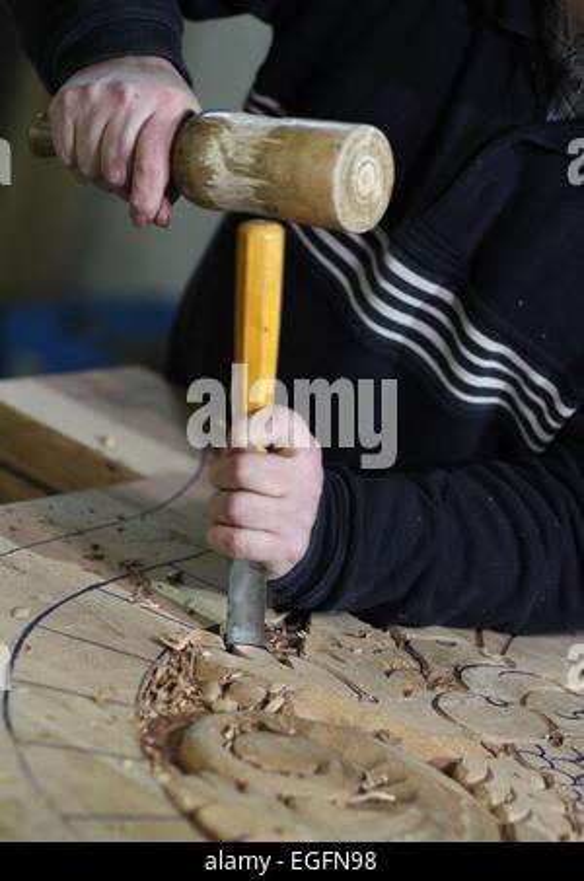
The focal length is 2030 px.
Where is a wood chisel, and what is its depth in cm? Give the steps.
Location: (254, 395)
Edge pixels: (246, 644), (261, 224)
Size in pixels = √((261 − 246)² + (644 − 224)²) = 420 px
Physical size ≈ 27.0 cm
Depth = focal length × physical size ÷ size in pixels = 2030 × 27.0 ÷ 420 = 130.5 cm
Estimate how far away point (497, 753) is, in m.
1.308
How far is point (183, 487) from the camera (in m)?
1.620
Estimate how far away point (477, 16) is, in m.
1.562
